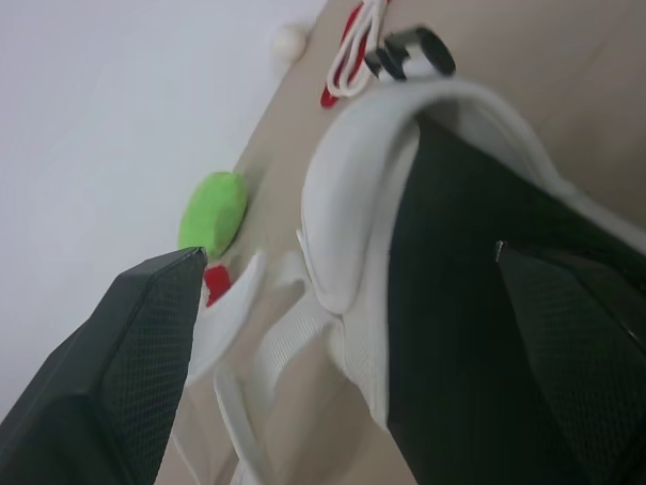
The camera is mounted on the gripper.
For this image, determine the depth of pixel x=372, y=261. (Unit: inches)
approximately 4.9 in
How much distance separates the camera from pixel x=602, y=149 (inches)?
approximately 5.1 in
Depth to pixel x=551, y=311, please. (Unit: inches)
approximately 3.1 in
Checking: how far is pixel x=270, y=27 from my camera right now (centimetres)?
approximately 46.5 cm
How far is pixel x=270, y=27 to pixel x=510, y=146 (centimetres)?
approximately 42.8 cm
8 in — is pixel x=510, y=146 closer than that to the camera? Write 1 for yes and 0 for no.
1
